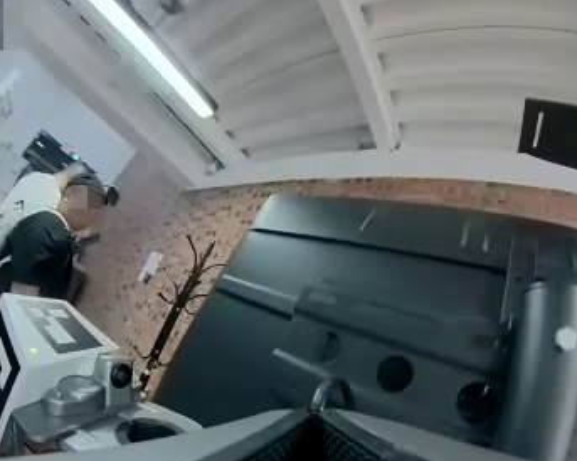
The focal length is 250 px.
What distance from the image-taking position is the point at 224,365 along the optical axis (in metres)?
0.342

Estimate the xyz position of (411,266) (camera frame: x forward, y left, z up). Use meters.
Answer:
(0.306, -0.159, -0.043)

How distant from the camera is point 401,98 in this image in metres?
1.377

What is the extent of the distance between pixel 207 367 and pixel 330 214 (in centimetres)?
32.9

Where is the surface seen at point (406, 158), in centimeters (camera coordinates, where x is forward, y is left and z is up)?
(142.1, -67.6, 44.3)

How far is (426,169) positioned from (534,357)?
4.599ft

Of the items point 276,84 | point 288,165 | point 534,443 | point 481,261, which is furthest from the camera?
point 288,165

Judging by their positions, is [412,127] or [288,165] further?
[288,165]

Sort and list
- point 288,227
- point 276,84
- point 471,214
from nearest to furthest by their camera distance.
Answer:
point 471,214 → point 288,227 → point 276,84

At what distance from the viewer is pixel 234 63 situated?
1693 millimetres

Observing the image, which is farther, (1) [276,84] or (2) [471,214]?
(1) [276,84]

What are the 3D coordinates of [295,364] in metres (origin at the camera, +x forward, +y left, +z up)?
(0.208, -0.004, -0.119)

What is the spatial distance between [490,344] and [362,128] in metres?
1.768

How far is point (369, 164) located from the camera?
1.537 metres

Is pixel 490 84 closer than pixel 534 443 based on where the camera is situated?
No

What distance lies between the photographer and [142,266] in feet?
7.568

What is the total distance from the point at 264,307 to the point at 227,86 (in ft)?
6.530

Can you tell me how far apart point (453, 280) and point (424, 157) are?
132.8 centimetres

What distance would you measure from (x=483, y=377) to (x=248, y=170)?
225.6 cm

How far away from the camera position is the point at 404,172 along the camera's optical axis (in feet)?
4.417

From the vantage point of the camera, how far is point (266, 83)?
5.677 feet

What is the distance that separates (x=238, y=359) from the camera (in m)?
0.338

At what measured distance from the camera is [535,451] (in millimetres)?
62
